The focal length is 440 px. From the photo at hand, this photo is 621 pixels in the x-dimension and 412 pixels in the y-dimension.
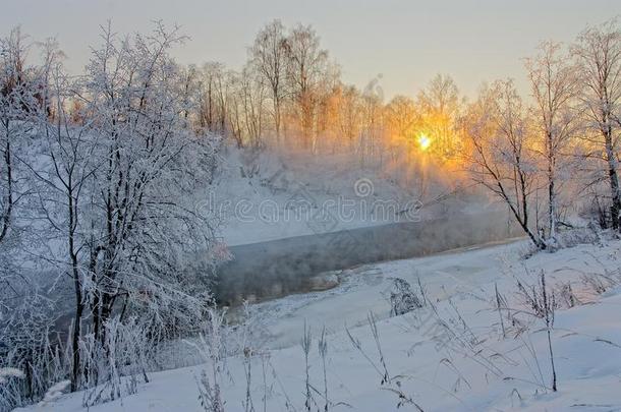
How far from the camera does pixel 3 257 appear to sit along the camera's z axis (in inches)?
339

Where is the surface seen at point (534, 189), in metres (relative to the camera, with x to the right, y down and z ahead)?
(9.25, -0.67, 18.09)

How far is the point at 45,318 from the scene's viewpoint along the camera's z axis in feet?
30.8

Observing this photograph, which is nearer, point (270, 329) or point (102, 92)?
point (102, 92)

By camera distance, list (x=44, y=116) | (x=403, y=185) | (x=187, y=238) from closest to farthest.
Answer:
(x=44, y=116) < (x=187, y=238) < (x=403, y=185)

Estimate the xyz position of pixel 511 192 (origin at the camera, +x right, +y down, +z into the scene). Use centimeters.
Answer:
(1273, -84, 2780)

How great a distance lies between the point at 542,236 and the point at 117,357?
1632 cm

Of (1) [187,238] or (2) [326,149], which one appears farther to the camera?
(2) [326,149]

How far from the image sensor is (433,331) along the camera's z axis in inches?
211

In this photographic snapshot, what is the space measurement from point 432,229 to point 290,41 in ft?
82.8

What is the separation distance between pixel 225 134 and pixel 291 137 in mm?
6861

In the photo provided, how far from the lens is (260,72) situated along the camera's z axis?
45.6 meters

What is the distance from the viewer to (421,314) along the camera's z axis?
23.1 feet

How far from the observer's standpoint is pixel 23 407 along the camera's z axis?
16.0ft

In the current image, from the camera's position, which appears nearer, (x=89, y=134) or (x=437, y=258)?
(x=89, y=134)

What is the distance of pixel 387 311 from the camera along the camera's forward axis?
36.0 feet

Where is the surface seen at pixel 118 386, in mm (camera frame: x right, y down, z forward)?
(-1812, 1701, 4145)

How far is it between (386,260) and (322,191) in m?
21.6

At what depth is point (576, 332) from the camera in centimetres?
271

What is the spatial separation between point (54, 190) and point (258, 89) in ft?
132

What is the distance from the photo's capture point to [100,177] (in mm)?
8719

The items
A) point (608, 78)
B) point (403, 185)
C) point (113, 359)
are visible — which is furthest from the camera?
point (403, 185)

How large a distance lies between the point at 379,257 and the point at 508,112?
8655 millimetres
